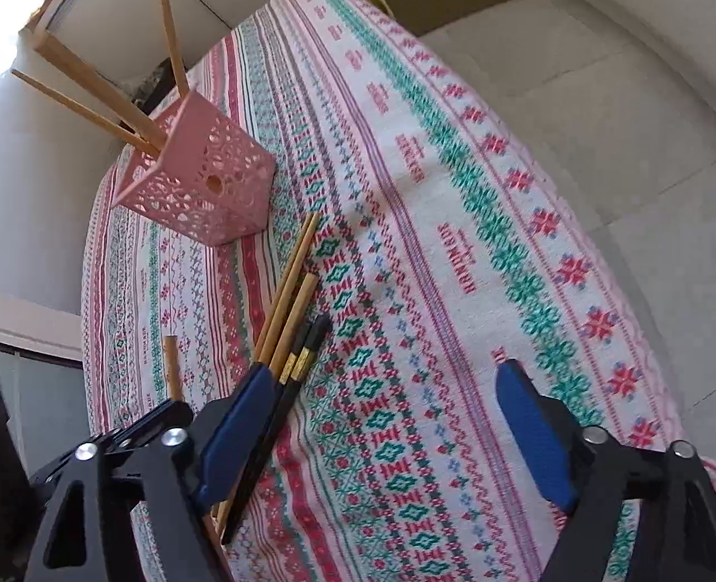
The nearer to the camera, of point (282, 135) and point (422, 357), is point (422, 357).
The estimated depth of point (403, 5) from the camera is seventy-two centimetres.
Depth comparison of point (348, 567) and point (588, 285): the farther is point (348, 567).
The Euclidean distance from point (403, 5) to point (123, 335) measures one hundred three centimetres.
Point (123, 335) sits thirty-four centimetres from the camera.
